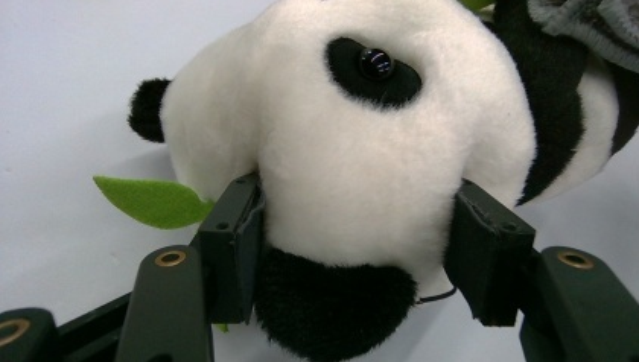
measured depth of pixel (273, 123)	0.082 m
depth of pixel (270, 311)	0.080 m
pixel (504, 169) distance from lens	0.093 m
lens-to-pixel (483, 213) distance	0.071 m
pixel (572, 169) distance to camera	0.138 m
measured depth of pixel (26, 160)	0.152 m
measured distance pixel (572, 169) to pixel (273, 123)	0.132 m
